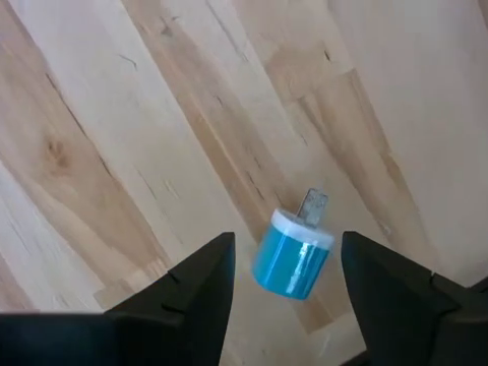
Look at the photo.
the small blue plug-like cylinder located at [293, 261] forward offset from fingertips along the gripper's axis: 32 mm
